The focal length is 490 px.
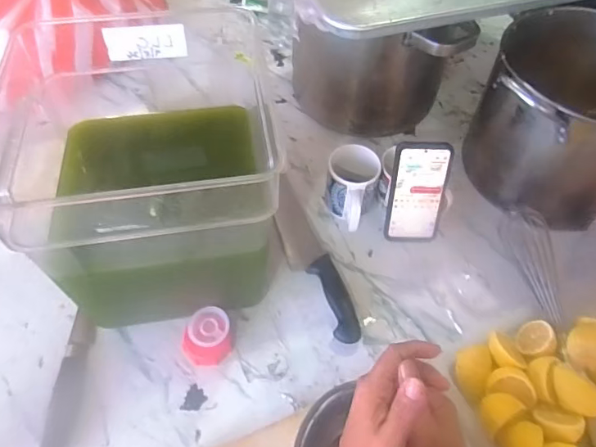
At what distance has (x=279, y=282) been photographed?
722mm

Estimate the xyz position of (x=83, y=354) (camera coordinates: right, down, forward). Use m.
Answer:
(-0.280, 0.167, 0.661)

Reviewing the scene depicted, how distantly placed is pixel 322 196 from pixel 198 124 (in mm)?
238

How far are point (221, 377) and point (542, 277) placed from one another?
46.7 centimetres

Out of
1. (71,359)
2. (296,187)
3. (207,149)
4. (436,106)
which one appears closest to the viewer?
(71,359)

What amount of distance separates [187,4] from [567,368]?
1.040 m

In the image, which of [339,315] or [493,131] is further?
[493,131]

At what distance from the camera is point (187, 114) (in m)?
0.689

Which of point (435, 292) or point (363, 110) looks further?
point (363, 110)

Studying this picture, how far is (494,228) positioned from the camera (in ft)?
2.536

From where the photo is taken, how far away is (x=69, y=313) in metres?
0.688

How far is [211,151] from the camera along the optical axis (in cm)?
72.4

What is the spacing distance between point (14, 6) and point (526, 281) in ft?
3.175

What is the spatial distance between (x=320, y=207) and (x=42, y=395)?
457mm

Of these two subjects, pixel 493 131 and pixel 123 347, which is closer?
pixel 123 347

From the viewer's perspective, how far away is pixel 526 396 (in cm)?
60.2

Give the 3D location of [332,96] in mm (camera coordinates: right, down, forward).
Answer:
(62, -227, 839)

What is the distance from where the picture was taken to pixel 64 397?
2.074ft

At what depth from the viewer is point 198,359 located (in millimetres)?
648

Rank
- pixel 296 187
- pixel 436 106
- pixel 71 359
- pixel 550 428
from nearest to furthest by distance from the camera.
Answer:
pixel 550 428 → pixel 71 359 → pixel 296 187 → pixel 436 106

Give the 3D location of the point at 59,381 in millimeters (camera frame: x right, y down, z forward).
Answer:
(-300, 195, 641)

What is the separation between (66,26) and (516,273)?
2.802ft

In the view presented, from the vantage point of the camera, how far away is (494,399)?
590mm
